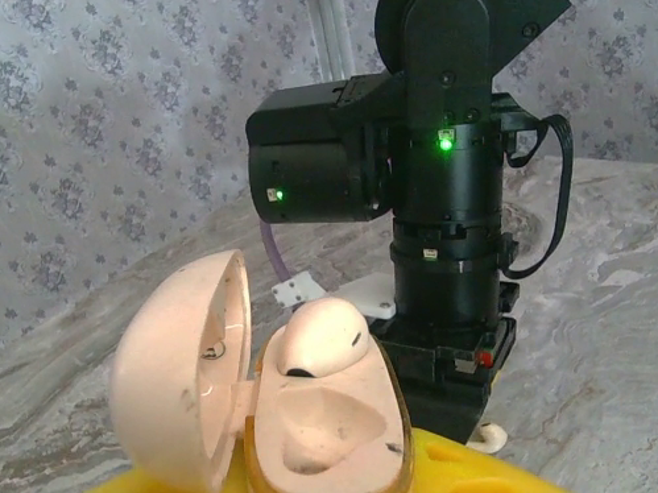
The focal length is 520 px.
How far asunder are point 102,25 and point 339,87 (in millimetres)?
458

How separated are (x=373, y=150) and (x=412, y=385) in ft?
0.415

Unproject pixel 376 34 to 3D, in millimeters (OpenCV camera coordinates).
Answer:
(20, -87, 217)

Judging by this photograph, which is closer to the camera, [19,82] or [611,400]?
[611,400]

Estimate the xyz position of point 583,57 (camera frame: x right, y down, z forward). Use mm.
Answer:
(318, -236, 656)

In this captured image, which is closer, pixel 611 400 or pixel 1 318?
pixel 611 400

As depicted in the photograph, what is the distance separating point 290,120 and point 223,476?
0.676 feet

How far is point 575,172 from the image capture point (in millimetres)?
607

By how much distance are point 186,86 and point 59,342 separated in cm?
36.2

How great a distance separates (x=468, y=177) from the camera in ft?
0.810

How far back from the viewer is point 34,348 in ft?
1.700

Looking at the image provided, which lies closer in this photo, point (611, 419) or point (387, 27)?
point (387, 27)

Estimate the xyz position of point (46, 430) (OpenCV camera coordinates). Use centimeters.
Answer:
(-23.3, 15.2, 41.4)

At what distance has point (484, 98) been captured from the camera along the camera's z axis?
216 millimetres

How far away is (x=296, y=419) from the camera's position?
73mm

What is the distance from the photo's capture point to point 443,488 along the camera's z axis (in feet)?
0.216

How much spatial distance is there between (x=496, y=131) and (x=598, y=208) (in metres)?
0.347

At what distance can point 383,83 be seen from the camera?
0.766 feet

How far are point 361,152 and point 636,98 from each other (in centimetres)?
55.0

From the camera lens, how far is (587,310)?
41.1cm

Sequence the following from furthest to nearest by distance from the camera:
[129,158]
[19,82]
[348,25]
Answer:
[348,25], [129,158], [19,82]

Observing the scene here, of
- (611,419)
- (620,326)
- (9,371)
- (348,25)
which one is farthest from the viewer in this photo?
(348,25)

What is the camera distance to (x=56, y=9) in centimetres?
54.9
